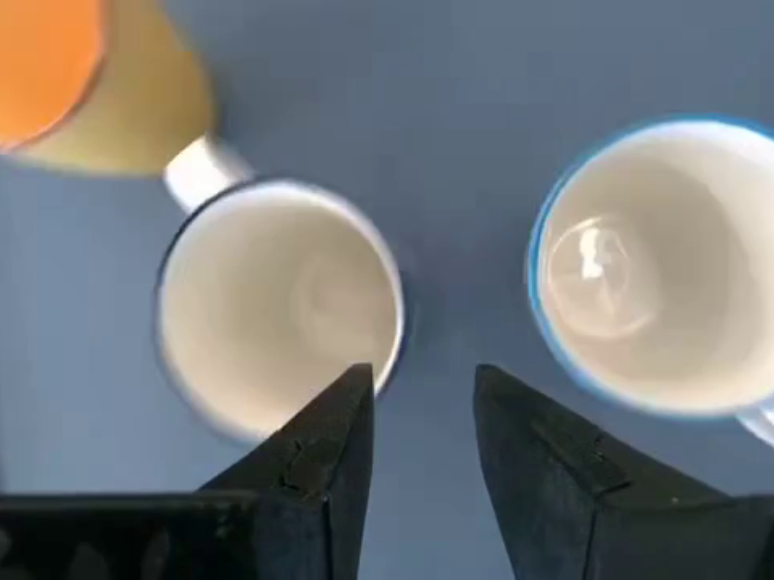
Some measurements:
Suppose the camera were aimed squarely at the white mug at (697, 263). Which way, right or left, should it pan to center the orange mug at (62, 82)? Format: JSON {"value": "left"}
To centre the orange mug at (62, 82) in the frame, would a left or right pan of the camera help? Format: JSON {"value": "left"}
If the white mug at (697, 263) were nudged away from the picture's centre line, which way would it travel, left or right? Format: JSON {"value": "right"}
